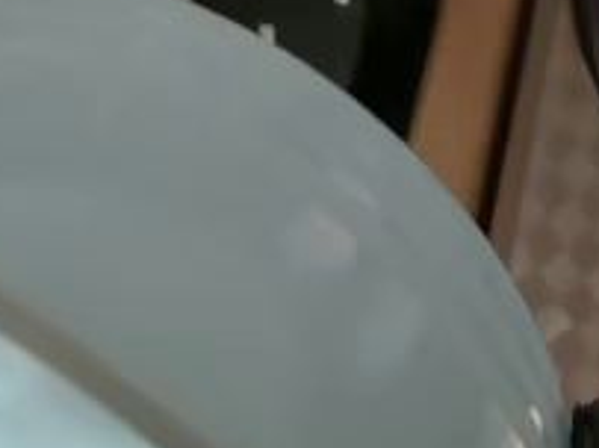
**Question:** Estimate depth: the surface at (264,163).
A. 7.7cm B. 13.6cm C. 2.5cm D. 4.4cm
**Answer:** A.

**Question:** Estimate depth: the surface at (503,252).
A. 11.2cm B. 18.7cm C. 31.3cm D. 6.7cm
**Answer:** C.

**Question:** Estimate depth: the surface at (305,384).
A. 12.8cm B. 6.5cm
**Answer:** B.

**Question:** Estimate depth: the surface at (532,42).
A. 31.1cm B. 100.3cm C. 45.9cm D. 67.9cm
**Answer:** A.

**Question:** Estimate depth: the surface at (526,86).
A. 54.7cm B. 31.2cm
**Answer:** B.

